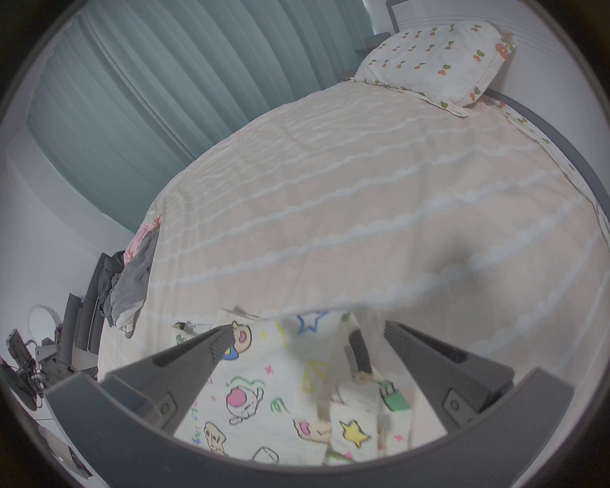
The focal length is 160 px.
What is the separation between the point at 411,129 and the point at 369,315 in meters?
0.344

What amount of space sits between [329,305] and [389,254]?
80 mm

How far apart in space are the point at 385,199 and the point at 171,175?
5.987 feet

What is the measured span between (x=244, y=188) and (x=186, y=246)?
194mm

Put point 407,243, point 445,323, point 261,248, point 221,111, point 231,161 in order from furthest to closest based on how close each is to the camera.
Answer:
point 221,111, point 231,161, point 261,248, point 407,243, point 445,323

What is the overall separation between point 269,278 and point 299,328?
9.7cm

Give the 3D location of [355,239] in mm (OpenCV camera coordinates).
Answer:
(57, -6, 181)

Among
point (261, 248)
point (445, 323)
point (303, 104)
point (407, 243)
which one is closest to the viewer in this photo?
point (445, 323)

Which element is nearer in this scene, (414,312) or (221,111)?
(414,312)

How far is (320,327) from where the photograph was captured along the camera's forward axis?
4.37 inches

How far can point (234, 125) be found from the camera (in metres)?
1.046

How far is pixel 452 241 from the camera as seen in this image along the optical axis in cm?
13.2

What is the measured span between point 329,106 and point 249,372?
2.307ft

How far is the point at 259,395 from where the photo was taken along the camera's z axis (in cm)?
10.5

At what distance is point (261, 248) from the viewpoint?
23.4cm

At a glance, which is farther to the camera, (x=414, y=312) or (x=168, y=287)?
(x=168, y=287)

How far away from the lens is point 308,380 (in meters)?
0.094

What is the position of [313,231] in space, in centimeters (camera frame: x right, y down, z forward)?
(1.1, -1.8, 21.3)

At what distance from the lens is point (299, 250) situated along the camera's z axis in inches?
8.09

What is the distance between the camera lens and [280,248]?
0.721 ft

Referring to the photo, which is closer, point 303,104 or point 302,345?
point 302,345

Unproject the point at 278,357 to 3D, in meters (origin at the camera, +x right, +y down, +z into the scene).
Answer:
(-0.021, 0.088, 0.114)

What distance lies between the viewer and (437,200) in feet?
0.511
